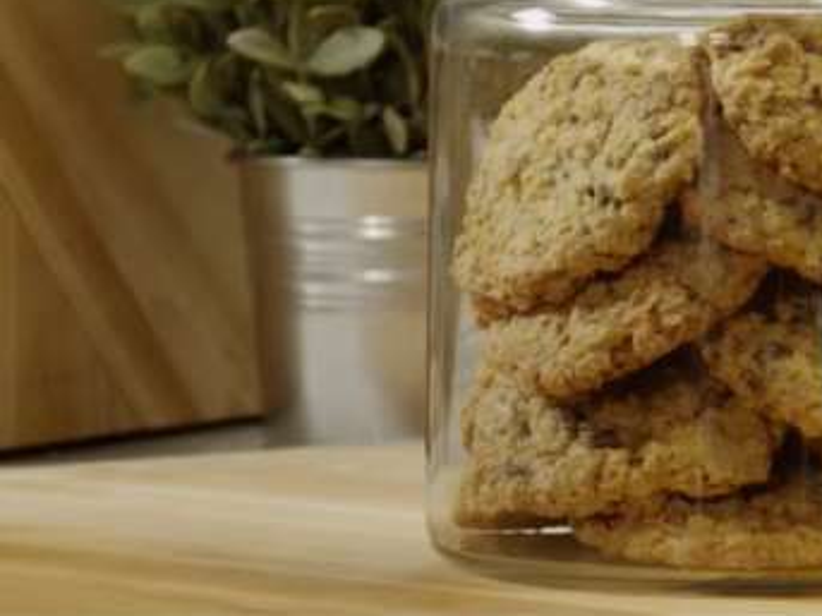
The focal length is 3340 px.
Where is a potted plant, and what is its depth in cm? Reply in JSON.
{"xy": [324, 65], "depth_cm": 120.5}
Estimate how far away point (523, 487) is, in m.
0.858
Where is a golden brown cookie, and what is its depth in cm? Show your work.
Pixel: (607, 444)
Edge pixels: (470, 456), (782, 430)
Size in the image = sqrt((782 - 470)**2 + (456 - 430)**2) = 313 px
Physical size ~ 7.9 cm
Distance from the camera = focal length * physical size / size in the image = 3340 * 7.9 / 313 = 84.3 cm
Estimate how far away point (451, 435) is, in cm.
91.2
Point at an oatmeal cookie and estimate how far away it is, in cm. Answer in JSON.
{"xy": [746, 528], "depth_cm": 84.2}
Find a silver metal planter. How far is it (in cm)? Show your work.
Pixel: (339, 296)
Edge pixels: (331, 161), (348, 442)
Size in the image = sqrt((348 - 331)**2 + (442 - 161)**2) = 282 px
Physical size ~ 10.4 cm
Distance from the camera = focal length * physical size / size in the image = 3340 * 10.4 / 282 = 123.2 cm
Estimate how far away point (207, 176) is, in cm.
138.0
